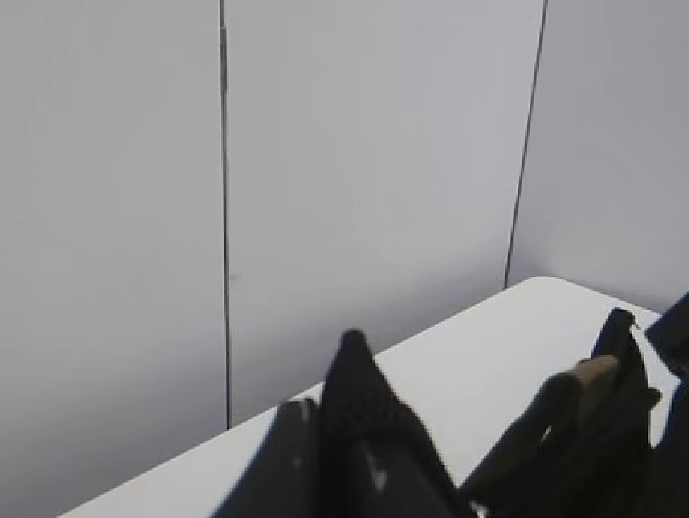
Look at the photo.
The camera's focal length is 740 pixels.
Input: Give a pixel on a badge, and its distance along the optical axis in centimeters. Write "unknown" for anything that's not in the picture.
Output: unknown
